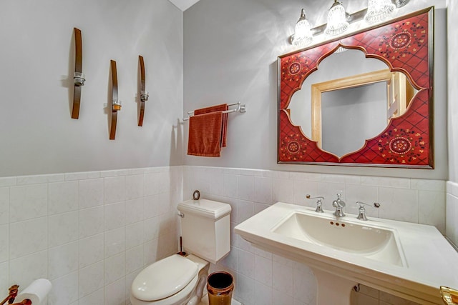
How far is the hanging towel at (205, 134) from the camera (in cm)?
156.3
